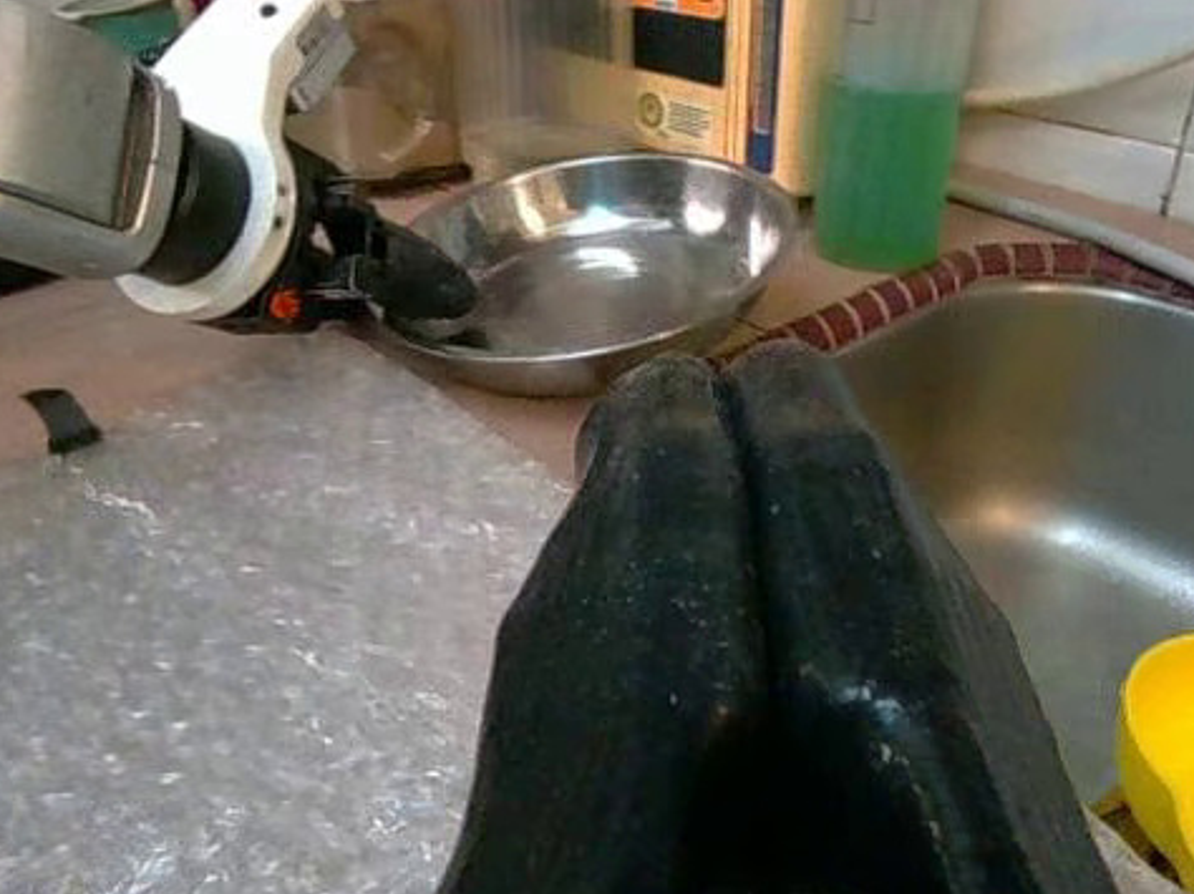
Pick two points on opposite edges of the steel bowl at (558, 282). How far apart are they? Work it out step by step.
Physical size: about 17.1 cm
Edge pixels: (392, 338), (791, 205)
Size in the image = sqrt((791 - 392)^2 + (338 - 205)^2) = 421 px
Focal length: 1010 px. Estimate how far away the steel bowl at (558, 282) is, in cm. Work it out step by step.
Depth = focal length * physical size / size in the image = 1010 * 17.1 / 421 = 41.0 cm
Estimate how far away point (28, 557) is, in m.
0.257
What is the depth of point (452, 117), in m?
0.549
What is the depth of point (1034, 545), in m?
0.507
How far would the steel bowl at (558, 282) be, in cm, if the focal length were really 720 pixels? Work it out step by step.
Depth = focal length * physical size / size in the image = 720 * 17.1 / 421 = 29.2 cm
